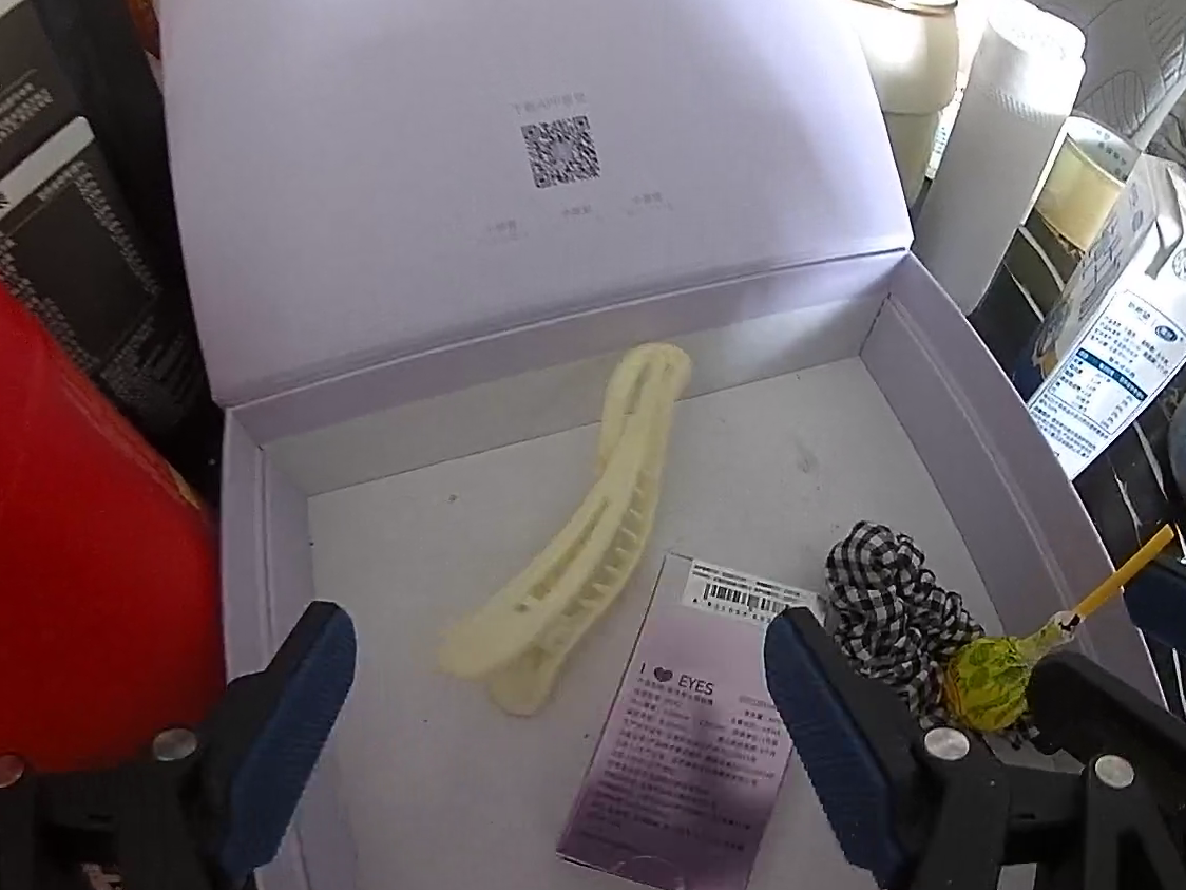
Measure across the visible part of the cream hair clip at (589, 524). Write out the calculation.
Real span ≈ 11.1 cm
Endpoints: (488, 686), (690, 366)
Apparent span = √((690 - 488)² + (686 - 366)²) = 378 px
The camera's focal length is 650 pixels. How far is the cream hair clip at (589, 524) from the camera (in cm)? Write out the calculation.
Distance from the camera = focal length × real span / apparent span = 650 × 11.1 / 378 = 19.1 cm
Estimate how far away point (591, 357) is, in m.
0.19
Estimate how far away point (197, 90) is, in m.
0.15
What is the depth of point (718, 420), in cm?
21.7
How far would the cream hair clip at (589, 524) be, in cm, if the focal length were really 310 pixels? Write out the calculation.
Distance from the camera = focal length × real span / apparent span = 310 × 11.1 / 378 = 9.1 cm
